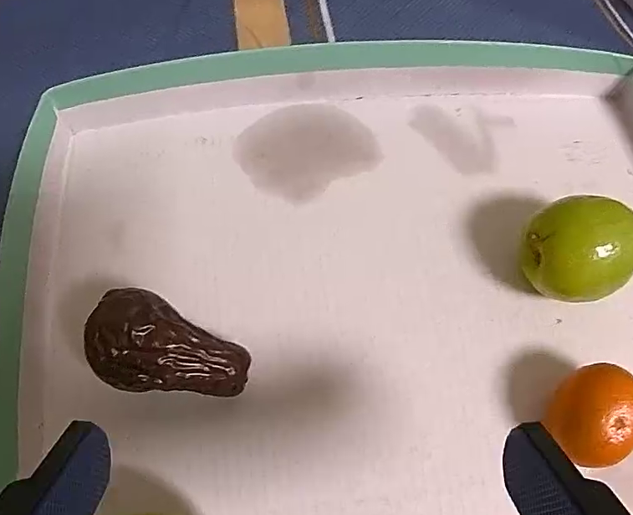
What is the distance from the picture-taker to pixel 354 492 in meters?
0.156

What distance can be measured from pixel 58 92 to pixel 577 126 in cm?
24.1

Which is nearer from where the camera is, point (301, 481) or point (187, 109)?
point (301, 481)

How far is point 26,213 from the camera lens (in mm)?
178

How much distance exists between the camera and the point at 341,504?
0.154 m

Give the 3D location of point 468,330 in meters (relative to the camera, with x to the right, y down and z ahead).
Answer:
(0.056, 0.026, 0.180)

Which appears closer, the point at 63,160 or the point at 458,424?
the point at 458,424

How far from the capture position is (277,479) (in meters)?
0.157

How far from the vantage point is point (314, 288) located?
18.7cm

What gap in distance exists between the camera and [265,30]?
0.241 metres

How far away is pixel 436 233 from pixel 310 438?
0.091 metres

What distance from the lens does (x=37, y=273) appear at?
18.0 centimetres

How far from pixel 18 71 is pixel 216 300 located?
0.185 meters

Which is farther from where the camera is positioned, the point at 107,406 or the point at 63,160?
the point at 63,160

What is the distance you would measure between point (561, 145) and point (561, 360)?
0.104 meters

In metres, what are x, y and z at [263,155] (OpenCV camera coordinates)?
(-0.022, -0.043, 0.211)

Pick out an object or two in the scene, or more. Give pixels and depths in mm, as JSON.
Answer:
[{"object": "white tray", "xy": [390, 296], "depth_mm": 185}, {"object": "small orange", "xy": [599, 415], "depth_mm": 139}]

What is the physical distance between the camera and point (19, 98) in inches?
9.02
